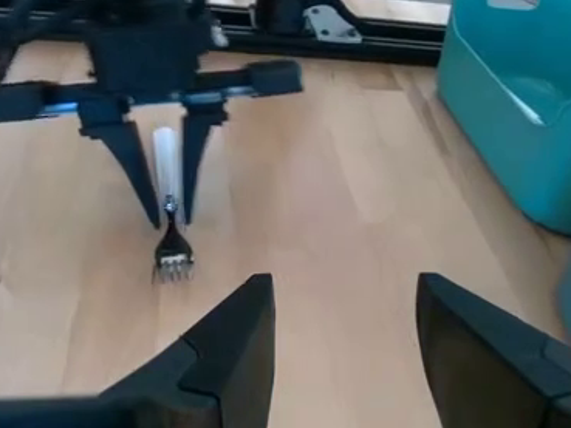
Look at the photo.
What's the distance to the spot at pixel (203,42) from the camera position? Approximately 24.9cm
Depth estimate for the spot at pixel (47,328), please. Approximately 27.0cm
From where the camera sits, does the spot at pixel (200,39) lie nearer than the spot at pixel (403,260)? Yes
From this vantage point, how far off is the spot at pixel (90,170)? Approximately 36.3cm
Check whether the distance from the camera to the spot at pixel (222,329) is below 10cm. Yes
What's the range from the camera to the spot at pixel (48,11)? Approximately 49.3cm
